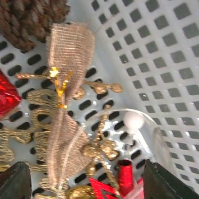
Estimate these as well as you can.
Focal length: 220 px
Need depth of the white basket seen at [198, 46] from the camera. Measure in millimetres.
It's 109 millimetres away.
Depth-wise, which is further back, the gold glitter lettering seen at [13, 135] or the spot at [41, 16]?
the gold glitter lettering seen at [13, 135]
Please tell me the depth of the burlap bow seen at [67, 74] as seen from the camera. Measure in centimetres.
Somewhere near 14.5 centimetres.
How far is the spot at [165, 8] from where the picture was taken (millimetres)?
111 millimetres from the camera.
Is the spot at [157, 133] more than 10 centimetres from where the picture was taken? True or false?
true
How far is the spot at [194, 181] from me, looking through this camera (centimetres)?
Depth: 16.8 centimetres.
